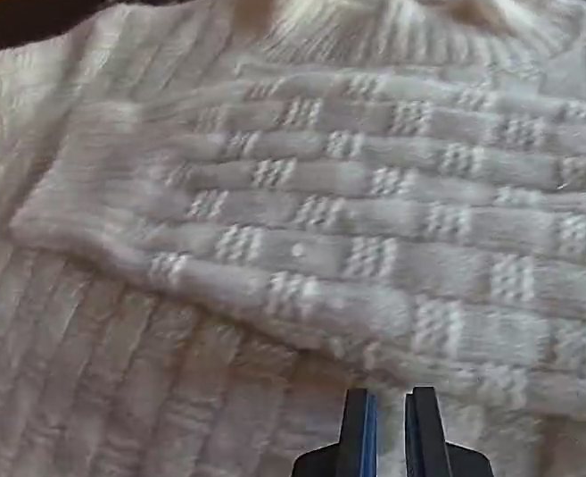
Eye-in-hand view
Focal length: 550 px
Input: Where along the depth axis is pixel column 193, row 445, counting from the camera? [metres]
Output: 0.137 metres
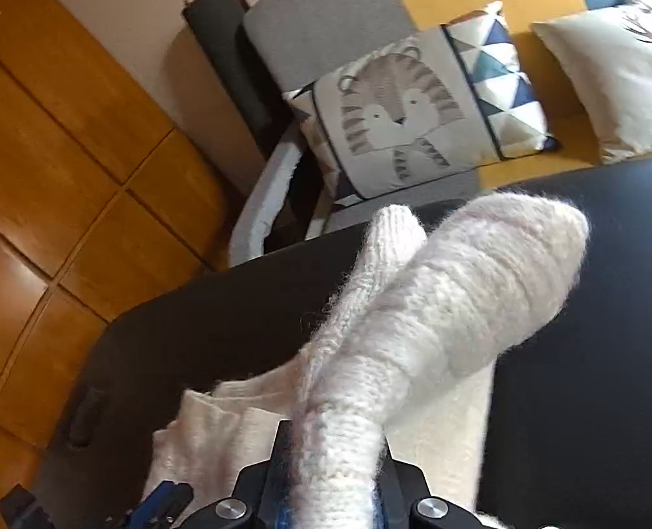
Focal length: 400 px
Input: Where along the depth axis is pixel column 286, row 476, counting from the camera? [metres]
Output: 0.083 metres
